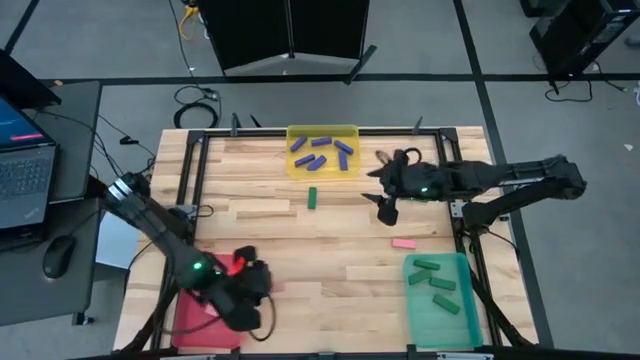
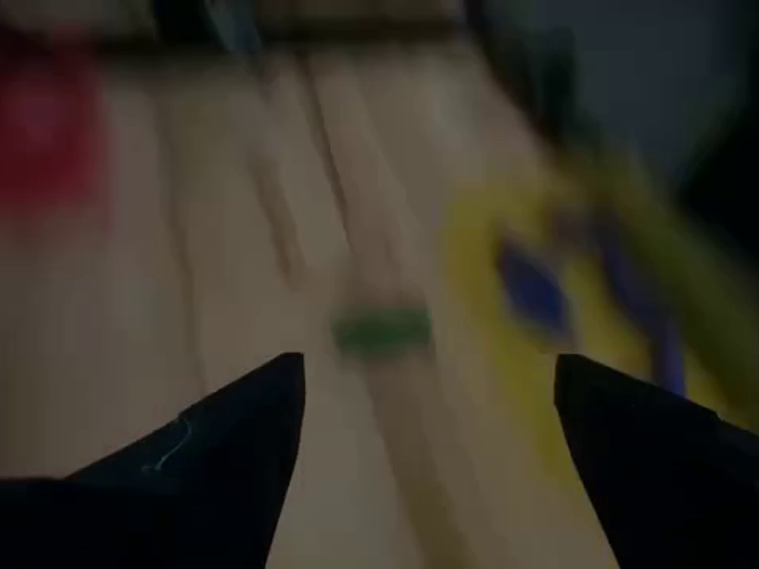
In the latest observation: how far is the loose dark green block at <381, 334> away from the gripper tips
approx. 309 millimetres
